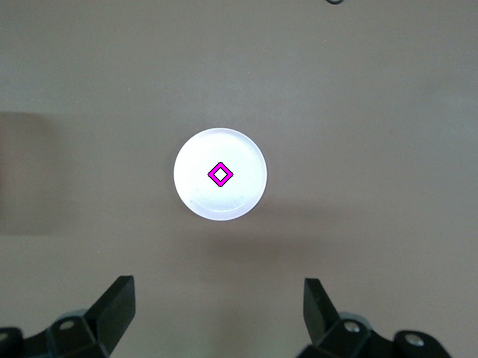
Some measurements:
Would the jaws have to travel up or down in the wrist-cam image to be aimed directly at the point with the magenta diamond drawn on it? up
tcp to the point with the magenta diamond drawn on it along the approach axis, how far 42.8 centimeters
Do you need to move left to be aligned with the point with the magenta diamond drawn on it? yep
